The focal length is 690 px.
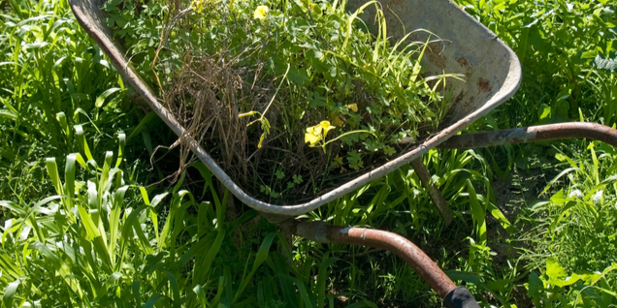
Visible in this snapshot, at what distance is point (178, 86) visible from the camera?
6.74ft

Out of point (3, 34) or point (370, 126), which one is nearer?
point (370, 126)

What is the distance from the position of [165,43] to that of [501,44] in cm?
103

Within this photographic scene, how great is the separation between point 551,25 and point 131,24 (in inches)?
62.4

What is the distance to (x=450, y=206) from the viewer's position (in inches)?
102

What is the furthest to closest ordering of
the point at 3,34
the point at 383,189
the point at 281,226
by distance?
the point at 3,34
the point at 383,189
the point at 281,226

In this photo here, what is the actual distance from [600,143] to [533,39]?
1.55ft

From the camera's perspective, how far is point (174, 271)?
205 cm

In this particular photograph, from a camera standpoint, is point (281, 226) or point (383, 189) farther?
point (383, 189)

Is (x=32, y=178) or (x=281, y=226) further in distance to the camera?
(x=32, y=178)

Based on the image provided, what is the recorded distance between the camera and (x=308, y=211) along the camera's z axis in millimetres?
1764

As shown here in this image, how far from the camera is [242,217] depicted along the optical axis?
2.27m

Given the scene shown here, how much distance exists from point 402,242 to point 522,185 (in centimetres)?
123

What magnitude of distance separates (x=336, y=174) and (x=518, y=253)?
2.62ft

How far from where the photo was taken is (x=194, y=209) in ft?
8.23

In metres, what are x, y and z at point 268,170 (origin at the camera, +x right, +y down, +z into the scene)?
(-0.13, 0.05, 2.18)

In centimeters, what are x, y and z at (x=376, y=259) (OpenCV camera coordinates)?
(24, 37, 247)

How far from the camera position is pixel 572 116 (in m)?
2.89

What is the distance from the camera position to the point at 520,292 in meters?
2.39

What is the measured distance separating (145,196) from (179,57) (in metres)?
0.48

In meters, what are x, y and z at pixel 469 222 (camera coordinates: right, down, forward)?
(0.59, 0.25, 2.59)

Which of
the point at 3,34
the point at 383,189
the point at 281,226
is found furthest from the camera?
the point at 3,34

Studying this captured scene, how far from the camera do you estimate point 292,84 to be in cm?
213
